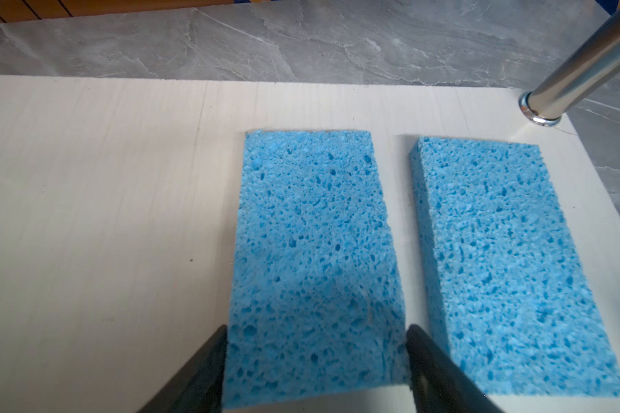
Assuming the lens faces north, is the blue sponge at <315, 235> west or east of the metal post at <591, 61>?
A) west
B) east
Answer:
A) west
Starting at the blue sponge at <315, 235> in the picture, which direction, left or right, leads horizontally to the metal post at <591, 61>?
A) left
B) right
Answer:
B) right
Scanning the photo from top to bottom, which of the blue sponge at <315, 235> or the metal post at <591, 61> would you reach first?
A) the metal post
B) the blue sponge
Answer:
A) the metal post
